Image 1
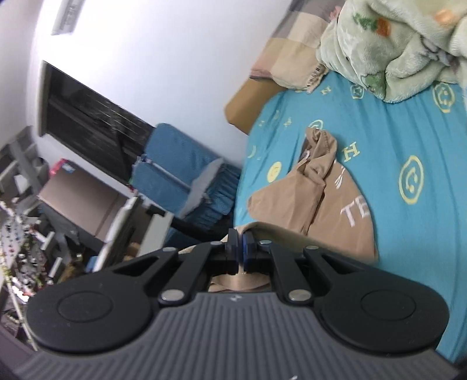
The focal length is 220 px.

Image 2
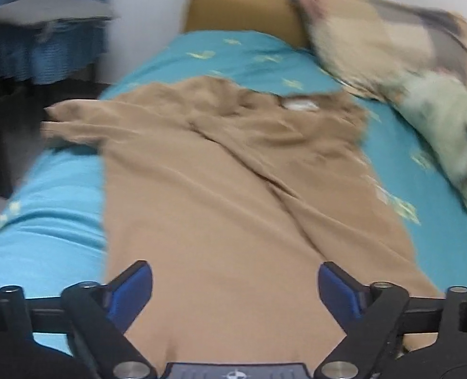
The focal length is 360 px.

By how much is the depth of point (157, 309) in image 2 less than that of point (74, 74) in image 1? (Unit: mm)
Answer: 993
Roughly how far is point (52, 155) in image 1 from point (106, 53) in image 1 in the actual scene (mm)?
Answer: 1591
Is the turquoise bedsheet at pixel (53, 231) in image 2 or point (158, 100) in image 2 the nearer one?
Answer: turquoise bedsheet at pixel (53, 231) in image 2
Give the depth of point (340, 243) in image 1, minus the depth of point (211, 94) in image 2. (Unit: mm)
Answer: -235
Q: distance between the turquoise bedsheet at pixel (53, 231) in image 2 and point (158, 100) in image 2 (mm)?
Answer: 283
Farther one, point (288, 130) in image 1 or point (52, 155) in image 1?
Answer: point (52, 155) in image 1
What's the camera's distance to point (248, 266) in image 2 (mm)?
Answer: 314
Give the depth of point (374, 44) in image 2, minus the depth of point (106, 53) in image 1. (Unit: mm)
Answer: -268
